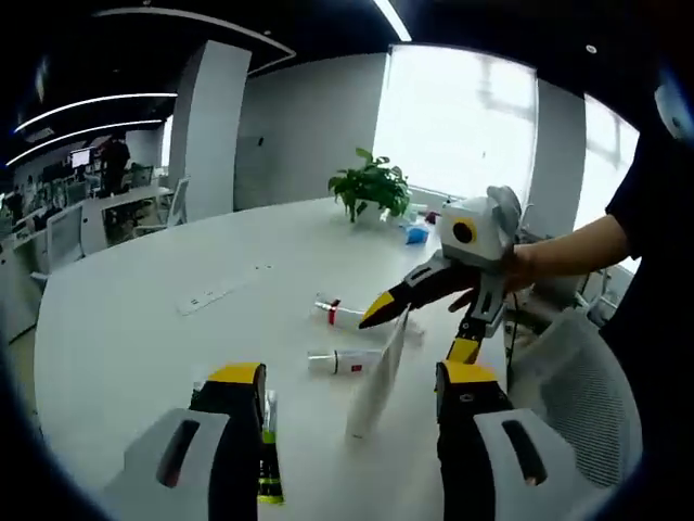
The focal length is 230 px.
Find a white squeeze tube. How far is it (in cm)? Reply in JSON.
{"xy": [372, 395], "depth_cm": 15.7}
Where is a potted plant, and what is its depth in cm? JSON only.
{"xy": [370, 189], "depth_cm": 95.0}
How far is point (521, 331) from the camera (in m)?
1.514
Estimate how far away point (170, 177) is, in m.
2.206
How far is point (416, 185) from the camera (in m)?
2.352
